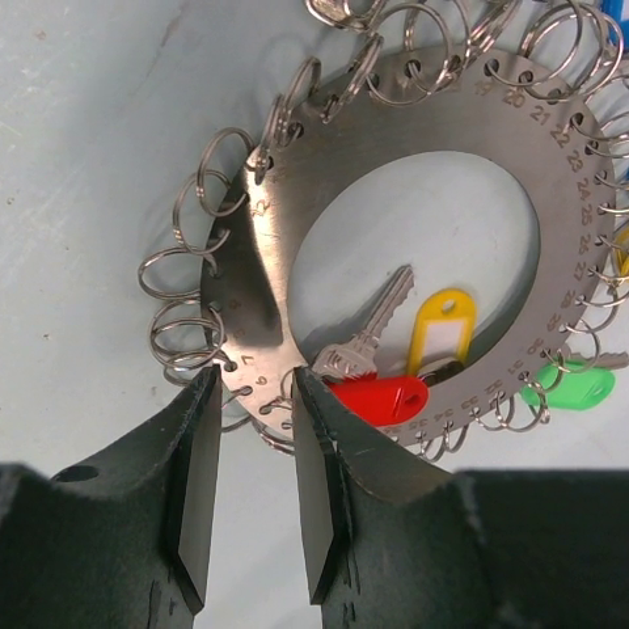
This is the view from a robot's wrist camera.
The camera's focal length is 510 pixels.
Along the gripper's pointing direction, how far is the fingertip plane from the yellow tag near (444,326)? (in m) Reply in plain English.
The yellow tag near (444,326) lies ahead of the gripper tips, along the gripper axis, by 0.032 metres.
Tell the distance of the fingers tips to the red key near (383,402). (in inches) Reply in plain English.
The separation between the fingertips and the red key near (383,402) measures 2.2 inches.
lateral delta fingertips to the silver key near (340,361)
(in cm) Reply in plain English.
For the fingers to line up with the silver key near (340,361), the hand should shift 2.9 centimetres right.
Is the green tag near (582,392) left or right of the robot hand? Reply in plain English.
Aligning the TCP with the green tag near (582,392) requires a shift to the right.
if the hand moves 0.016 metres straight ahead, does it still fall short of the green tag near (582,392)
yes
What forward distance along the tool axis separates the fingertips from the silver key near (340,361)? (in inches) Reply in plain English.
The remaining forward travel before the fingers are even with the silver key near (340,361) is 0.7 inches.
